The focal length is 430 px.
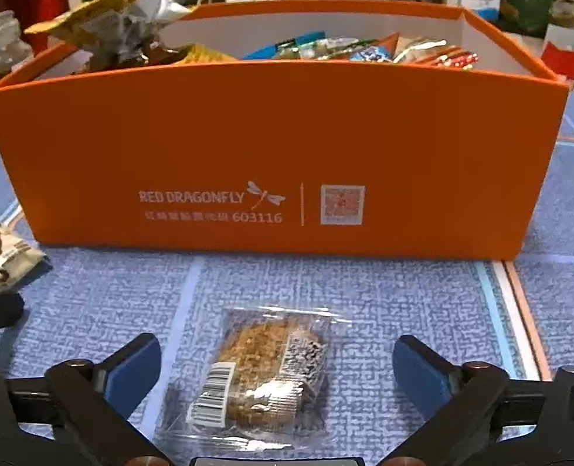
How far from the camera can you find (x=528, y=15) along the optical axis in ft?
3.80

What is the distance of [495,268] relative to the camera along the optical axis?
0.21 m

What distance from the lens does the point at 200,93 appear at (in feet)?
0.57

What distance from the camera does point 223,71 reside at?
0.546 ft

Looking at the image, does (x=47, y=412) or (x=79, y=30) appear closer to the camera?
(x=47, y=412)

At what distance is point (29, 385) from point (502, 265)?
0.22 m

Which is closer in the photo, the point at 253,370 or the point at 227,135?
the point at 253,370

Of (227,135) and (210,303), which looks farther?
(210,303)

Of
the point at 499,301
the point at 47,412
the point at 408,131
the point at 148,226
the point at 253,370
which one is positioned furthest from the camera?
the point at 148,226

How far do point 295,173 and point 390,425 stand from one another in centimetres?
11.4

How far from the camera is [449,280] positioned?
8.29 inches

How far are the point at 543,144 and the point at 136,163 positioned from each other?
18.9 centimetres

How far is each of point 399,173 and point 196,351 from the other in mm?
119

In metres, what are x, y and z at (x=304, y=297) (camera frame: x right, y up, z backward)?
(0.008, -0.030, -0.203)

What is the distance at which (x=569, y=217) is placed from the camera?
0.25m

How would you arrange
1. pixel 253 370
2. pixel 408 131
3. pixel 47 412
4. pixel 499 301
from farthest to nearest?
pixel 499 301 > pixel 408 131 > pixel 253 370 > pixel 47 412

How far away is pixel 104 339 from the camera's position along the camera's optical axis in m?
0.19

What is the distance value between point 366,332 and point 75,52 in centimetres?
26.6

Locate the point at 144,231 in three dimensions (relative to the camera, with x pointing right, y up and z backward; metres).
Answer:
(-0.076, 0.001, -0.225)

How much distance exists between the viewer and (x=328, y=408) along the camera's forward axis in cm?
16.0

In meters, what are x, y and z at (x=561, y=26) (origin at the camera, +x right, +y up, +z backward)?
(0.980, 0.736, -1.206)

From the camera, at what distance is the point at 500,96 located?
0.16 meters

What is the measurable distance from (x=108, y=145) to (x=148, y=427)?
0.419 ft
